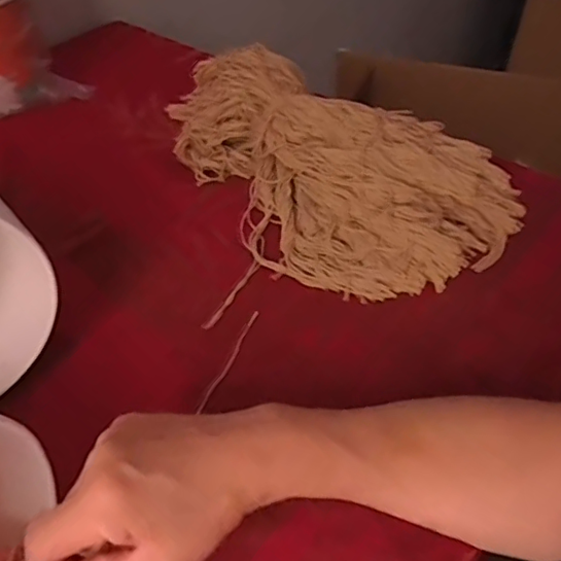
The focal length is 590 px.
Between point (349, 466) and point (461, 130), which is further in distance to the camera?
point (461, 130)

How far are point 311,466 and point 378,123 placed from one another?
37.5 cm

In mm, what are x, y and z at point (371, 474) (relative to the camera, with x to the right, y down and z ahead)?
(48, 102, 322)

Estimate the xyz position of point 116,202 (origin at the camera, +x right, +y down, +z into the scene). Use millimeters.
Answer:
(-166, -80, 600)

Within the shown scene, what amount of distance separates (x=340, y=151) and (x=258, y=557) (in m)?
0.356

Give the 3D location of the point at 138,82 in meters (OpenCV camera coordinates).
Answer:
(-0.187, -0.261, 0.766)

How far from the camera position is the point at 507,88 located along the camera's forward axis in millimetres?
1075

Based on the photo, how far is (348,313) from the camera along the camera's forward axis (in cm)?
48.3

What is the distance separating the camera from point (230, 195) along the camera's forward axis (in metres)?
0.605

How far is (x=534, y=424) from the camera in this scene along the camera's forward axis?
344 mm

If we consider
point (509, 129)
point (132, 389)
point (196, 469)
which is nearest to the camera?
point (196, 469)

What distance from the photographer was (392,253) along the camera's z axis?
1.662 ft

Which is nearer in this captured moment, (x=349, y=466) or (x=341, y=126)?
(x=349, y=466)

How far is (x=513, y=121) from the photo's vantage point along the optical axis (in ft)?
3.836

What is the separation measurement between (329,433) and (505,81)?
93.9cm

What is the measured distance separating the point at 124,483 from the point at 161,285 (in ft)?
0.795

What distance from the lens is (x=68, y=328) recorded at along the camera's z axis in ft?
1.593

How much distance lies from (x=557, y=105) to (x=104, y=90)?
82.6cm

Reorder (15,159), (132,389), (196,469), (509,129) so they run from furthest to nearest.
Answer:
(509,129)
(15,159)
(132,389)
(196,469)

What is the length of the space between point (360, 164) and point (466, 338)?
191mm

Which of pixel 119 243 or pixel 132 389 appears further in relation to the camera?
pixel 119 243

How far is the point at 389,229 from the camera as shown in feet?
1.697

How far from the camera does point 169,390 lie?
444 mm
